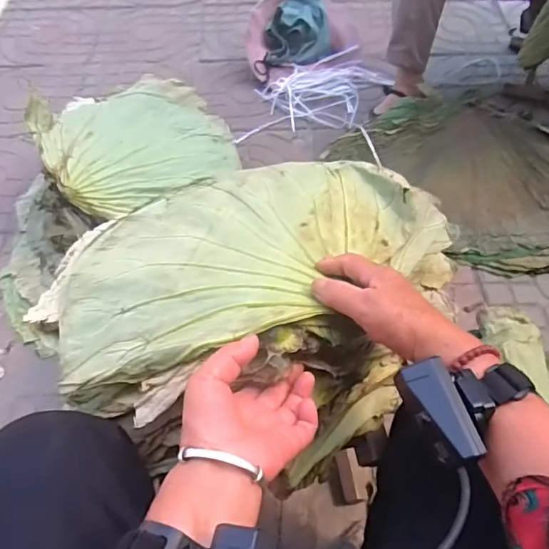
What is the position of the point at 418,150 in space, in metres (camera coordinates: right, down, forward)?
(0.316, -0.272, 1.088)

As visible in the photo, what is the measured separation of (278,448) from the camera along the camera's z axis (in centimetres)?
34.3

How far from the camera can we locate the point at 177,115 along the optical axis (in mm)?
1026

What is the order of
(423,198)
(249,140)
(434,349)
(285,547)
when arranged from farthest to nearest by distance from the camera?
(249,140)
(285,547)
(423,198)
(434,349)

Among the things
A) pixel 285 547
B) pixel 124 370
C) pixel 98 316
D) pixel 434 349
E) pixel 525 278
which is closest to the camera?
pixel 434 349

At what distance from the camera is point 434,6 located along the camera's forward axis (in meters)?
1.09

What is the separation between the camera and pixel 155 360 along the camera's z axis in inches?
17.22

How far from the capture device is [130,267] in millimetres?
531

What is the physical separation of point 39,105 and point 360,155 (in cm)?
68.1

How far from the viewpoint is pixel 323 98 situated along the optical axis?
133.0 cm

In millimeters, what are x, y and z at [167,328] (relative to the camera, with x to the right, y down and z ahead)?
(-99, 50, 458)

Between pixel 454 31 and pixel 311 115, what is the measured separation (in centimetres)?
50.6

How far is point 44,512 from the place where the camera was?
345mm

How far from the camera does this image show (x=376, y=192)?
0.62 meters

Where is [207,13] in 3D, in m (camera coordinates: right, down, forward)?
(-0.224, -0.867, 1.647)

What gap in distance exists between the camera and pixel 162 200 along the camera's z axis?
0.65 meters

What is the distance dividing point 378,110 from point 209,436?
1.08 meters

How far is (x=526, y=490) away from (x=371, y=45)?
1.51 meters

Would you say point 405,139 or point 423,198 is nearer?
point 423,198

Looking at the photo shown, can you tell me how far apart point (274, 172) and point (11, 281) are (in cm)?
66.2

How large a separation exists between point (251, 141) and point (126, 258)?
764 mm

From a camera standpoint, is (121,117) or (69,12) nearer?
(121,117)

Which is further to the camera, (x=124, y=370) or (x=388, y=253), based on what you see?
(x=388, y=253)
